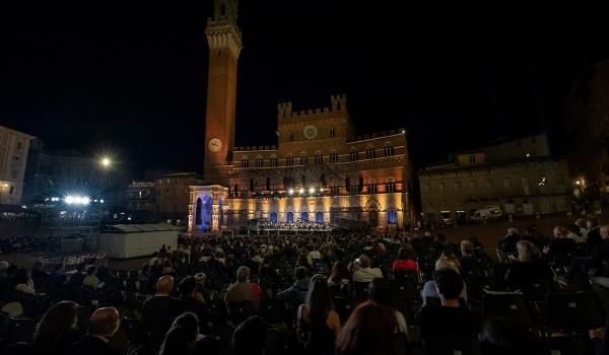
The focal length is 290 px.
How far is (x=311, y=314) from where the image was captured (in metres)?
3.08

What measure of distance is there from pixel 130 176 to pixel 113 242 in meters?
58.9

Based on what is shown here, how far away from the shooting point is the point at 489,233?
20609 millimetres

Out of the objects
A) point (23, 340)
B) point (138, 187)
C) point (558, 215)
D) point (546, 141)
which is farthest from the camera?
point (138, 187)

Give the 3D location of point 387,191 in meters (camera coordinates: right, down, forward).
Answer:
(10.42, 1.73, 36.44)

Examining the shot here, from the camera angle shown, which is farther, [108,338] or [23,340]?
[23,340]

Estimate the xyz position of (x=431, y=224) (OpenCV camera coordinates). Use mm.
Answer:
(14324, 5307, 32531)

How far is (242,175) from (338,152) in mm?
14831

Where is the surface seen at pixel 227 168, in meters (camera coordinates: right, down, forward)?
(-11.64, -1.31, 43.94)

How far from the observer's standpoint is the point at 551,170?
102ft

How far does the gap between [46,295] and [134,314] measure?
205cm

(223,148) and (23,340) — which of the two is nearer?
(23,340)

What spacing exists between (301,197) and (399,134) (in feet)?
50.4

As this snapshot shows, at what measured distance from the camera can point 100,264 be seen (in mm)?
16906

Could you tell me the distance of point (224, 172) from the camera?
144 feet

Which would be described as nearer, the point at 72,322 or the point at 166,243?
the point at 72,322

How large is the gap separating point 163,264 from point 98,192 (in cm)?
6162

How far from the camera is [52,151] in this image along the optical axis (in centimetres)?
5481

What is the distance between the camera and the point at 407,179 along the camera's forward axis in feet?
125

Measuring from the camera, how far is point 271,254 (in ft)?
36.6

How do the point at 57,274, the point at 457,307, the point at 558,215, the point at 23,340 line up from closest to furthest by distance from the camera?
the point at 457,307
the point at 23,340
the point at 57,274
the point at 558,215

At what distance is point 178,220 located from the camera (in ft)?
157

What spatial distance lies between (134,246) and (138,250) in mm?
390
